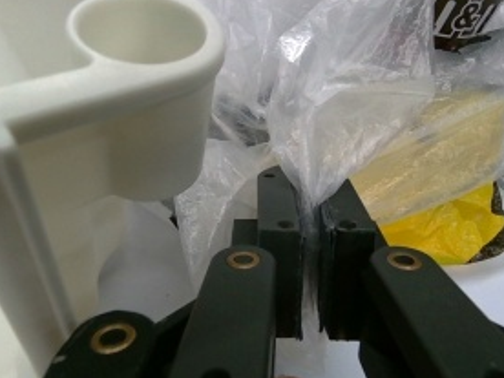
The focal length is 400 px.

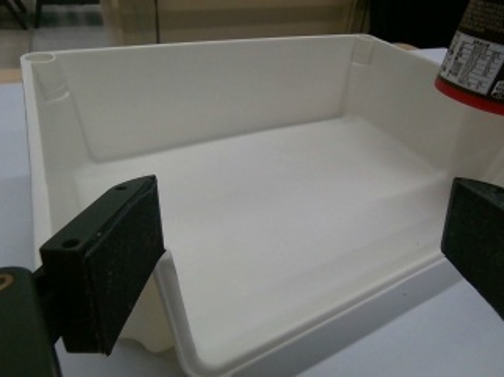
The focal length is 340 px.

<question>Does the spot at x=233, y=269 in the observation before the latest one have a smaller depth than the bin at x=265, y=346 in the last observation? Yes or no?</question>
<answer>Yes.</answer>
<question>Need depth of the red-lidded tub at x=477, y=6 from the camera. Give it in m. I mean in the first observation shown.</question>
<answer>0.151 metres.</answer>
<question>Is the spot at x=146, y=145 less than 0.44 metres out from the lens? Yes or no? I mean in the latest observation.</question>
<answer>Yes.</answer>
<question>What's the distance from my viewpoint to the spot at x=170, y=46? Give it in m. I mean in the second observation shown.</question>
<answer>0.256 metres.</answer>
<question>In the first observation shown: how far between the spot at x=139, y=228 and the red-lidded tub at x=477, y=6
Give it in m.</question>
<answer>0.150 metres.</answer>
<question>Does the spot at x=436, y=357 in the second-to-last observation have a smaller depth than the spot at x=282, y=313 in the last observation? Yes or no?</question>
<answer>Yes.</answer>
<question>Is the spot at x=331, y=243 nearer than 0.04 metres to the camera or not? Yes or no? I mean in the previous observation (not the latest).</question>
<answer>No.</answer>
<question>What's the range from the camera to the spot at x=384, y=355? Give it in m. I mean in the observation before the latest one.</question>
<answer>0.068 metres.</answer>
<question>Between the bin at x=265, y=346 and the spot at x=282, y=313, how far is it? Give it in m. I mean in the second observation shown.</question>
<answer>0.041 metres.</answer>
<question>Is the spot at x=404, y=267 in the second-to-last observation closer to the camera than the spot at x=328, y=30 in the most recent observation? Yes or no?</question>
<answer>Yes.</answer>
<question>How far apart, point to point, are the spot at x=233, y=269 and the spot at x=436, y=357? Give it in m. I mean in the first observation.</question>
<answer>0.034 metres.</answer>
